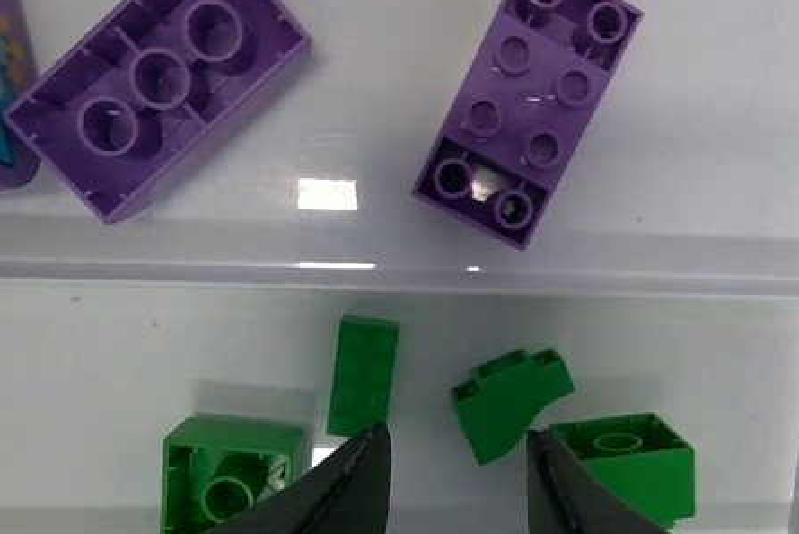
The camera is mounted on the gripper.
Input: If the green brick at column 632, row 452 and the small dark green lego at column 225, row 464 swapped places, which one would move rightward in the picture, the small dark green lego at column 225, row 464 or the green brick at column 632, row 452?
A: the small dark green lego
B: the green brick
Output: A
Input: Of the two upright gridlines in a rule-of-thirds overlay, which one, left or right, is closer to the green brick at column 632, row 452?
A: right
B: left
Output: A
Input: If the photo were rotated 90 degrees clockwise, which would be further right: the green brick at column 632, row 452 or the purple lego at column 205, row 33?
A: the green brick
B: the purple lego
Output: B
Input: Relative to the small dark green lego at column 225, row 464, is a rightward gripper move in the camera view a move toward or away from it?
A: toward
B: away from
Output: B
